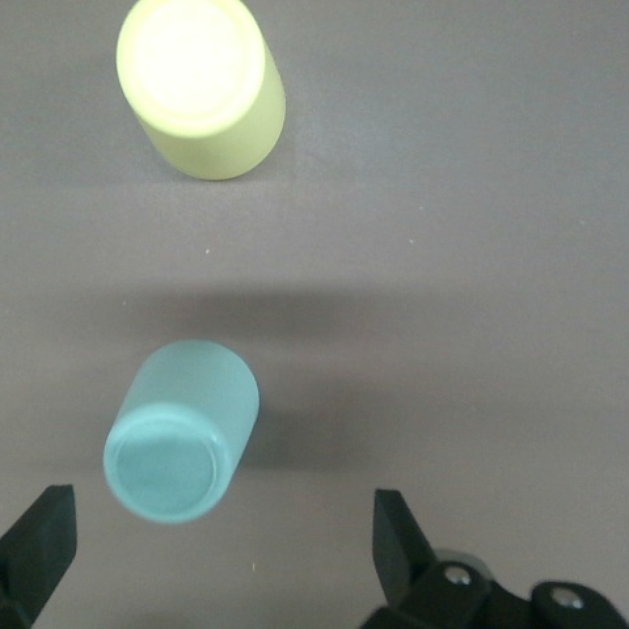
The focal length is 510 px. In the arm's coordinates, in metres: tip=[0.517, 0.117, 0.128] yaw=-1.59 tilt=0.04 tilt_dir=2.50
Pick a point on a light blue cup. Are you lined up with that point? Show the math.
Light blue cup: pixel (185, 422)
Spot straight below the gripper: (242, 416)
Offset right in the picture ~ -0.022 m
Offset up in the picture ~ 0.010 m
Picture right, in the arm's axes = (cos(yaw), sin(yaw)) = (cos(-1.59), sin(-1.59)) = (-0.019, -1.000)
Picture up, in the arm's axes = (-sin(yaw), cos(yaw)) = (1.000, -0.019)
Move = offset right * picture right + offset up * picture up = -0.022 * (-0.019, -1.000) + 0.010 * (1.000, -0.019) = (0.010, 0.022) m
Target = tip + move = (0.517, 0.117) + (0.010, 0.022) = (0.527, 0.139) m
Length of the move = sqrt(0.010**2 + 0.022**2) = 0.024 m
Lined up (within 0.02 m)? 0.024 >= 0.02, so no
